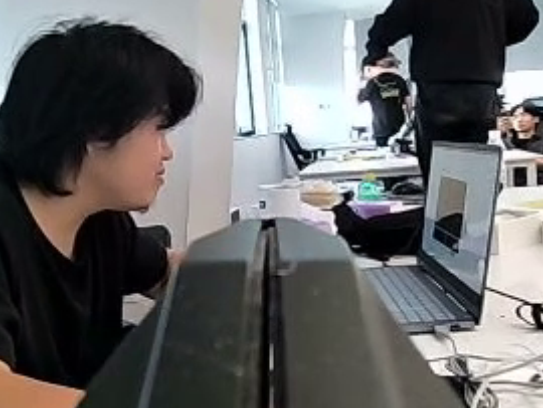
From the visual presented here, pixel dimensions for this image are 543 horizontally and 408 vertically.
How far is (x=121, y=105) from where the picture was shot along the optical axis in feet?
2.40

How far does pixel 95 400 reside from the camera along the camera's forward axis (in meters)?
0.06

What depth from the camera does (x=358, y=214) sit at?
128.8 cm

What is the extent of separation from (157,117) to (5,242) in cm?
23.4

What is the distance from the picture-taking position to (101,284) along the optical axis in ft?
2.82

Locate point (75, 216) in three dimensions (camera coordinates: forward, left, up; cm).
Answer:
(78.1, 25.4, -1.6)

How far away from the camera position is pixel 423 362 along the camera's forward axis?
0.216ft

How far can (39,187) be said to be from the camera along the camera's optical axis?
29.47 inches

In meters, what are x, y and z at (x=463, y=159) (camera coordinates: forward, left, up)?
(0.907, -0.286, 0.066)

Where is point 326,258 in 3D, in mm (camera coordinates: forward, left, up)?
(79, -7, -7)

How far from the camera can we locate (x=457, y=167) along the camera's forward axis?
936mm

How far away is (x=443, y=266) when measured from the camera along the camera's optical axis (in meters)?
0.96

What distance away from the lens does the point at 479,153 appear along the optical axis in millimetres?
843
